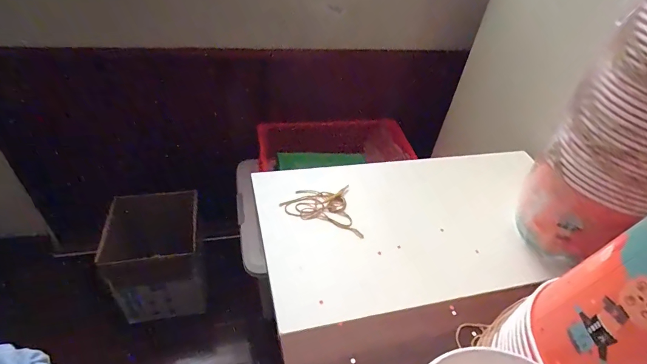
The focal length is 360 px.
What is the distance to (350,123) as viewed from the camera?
1.12 metres

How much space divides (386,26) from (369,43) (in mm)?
73

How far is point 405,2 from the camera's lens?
3.409 ft

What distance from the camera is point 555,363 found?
0.960 feet

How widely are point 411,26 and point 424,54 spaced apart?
0.10 meters

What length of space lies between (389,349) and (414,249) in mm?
161

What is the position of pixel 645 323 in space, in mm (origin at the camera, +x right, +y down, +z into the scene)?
(209, 92, 232)

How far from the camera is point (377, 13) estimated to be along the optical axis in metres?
1.02

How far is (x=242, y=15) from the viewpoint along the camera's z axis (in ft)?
2.57

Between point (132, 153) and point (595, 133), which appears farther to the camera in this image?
point (132, 153)

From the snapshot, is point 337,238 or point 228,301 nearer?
point 337,238

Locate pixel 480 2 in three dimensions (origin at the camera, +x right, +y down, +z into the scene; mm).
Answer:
(484, -554, 1103)

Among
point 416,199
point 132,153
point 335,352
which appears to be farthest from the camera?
point 132,153

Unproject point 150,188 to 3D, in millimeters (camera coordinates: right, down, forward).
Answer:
(-484, 18, 1001)

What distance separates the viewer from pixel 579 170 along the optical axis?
0.46m

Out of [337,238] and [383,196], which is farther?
[383,196]

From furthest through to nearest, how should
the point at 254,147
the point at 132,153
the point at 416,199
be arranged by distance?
1. the point at 254,147
2. the point at 132,153
3. the point at 416,199

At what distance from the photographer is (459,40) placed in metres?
1.24

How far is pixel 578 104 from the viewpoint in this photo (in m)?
0.46

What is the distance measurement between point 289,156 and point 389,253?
24.02 inches

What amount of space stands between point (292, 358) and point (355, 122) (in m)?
0.84

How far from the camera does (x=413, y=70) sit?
1148mm

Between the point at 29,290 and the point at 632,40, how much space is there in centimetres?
119.4
